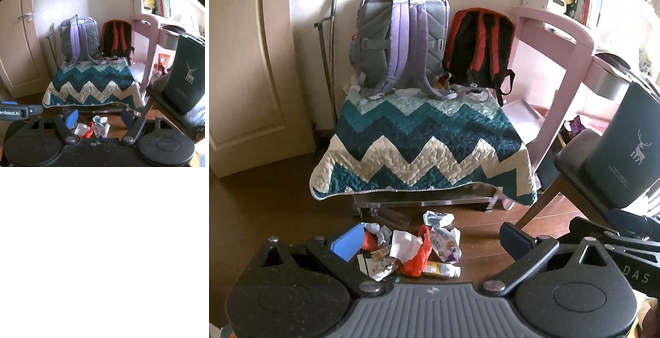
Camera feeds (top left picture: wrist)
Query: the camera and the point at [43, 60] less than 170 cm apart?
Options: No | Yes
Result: Yes
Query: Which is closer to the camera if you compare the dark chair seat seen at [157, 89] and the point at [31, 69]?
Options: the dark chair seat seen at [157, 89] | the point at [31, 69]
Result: the dark chair seat seen at [157, 89]
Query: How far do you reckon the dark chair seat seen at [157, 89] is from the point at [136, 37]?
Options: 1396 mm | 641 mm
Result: 641 mm
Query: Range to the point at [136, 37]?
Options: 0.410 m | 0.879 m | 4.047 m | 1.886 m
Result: 0.879 m
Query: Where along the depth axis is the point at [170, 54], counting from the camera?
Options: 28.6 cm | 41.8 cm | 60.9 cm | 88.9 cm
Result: 88.9 cm
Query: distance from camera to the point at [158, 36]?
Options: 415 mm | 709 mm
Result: 415 mm
